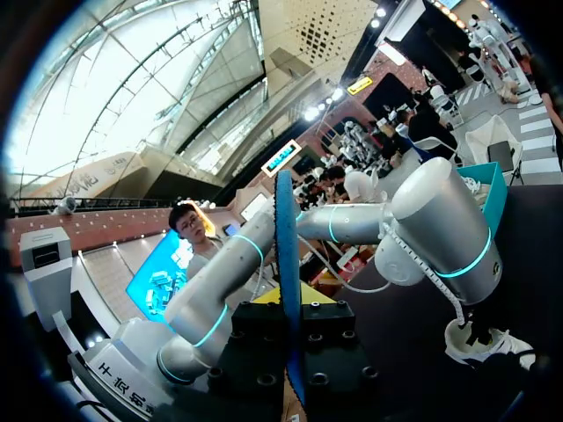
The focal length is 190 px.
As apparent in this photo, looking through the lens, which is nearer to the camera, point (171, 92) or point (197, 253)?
point (197, 253)

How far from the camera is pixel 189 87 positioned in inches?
130.12

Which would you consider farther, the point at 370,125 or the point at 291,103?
the point at 291,103

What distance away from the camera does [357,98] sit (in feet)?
17.033

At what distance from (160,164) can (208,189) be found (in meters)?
2.521

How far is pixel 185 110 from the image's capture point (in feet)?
12.648

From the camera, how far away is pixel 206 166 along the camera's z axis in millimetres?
6108

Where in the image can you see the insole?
(286, 238)

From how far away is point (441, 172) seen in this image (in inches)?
5.28

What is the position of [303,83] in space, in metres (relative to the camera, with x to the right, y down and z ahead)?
(0.294, -4.591, 5.177)

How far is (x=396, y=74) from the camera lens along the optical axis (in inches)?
169.93

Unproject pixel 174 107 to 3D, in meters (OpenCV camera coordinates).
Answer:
(-3.182, -2.889, 3.520)

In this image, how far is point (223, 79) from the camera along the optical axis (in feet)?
12.913

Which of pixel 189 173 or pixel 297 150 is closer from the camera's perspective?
pixel 189 173

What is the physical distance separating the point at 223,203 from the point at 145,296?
6250mm

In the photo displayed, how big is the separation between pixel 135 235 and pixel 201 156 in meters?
4.009

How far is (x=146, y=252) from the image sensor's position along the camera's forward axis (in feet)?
8.090

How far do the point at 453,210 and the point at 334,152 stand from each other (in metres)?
6.817
